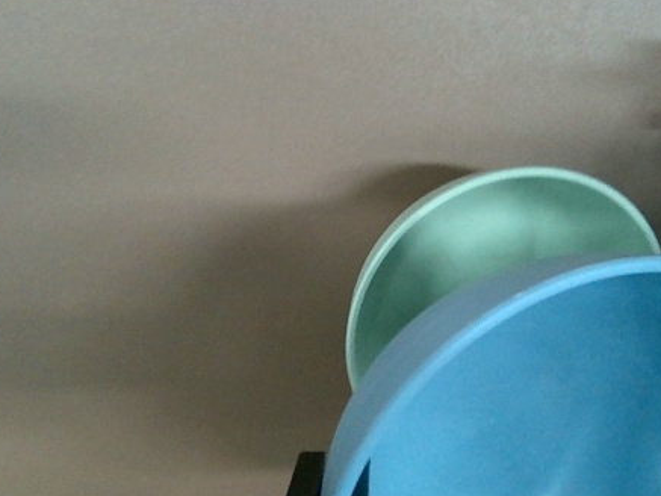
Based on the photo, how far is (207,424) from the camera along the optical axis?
28.1 centimetres

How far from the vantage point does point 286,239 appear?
0.842 feet

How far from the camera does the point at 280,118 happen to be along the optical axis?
241mm

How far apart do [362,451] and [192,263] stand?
16.0 cm

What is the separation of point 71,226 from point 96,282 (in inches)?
1.00

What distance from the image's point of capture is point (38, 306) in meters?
0.255

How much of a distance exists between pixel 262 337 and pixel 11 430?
0.122 meters

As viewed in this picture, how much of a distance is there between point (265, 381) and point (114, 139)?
0.408 feet

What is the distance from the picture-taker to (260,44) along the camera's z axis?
233mm

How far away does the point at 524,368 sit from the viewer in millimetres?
164

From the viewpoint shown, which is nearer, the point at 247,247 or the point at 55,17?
the point at 55,17

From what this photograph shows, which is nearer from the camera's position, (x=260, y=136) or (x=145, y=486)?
(x=260, y=136)

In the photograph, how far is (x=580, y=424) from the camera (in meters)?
0.170

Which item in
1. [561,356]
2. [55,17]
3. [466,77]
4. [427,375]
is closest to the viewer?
[427,375]

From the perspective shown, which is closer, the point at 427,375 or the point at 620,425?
the point at 427,375

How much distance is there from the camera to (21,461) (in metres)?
0.277

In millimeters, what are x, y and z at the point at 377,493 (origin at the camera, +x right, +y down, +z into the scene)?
(13, 69, 160)

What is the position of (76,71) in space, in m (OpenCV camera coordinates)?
(-0.095, -0.065, 0.229)

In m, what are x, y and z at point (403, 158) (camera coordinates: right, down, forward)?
(0.031, -0.038, 0.251)

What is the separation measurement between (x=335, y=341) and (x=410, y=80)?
0.394 ft

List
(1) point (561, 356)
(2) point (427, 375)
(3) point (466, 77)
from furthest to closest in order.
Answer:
1. (3) point (466, 77)
2. (1) point (561, 356)
3. (2) point (427, 375)

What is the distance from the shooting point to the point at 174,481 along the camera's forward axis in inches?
11.38

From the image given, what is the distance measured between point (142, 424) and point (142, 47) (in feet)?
0.546
